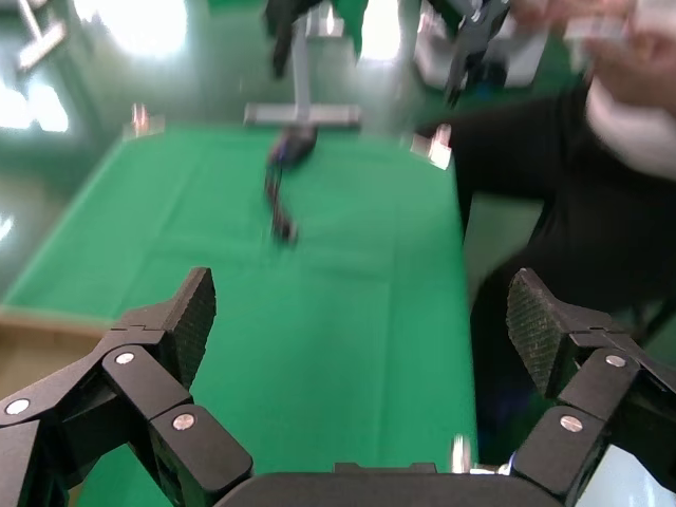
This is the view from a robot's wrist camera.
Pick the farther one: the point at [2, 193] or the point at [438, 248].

The point at [2, 193]

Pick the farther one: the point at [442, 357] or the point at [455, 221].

The point at [455, 221]

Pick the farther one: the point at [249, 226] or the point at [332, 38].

The point at [332, 38]

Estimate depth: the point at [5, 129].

2236 mm

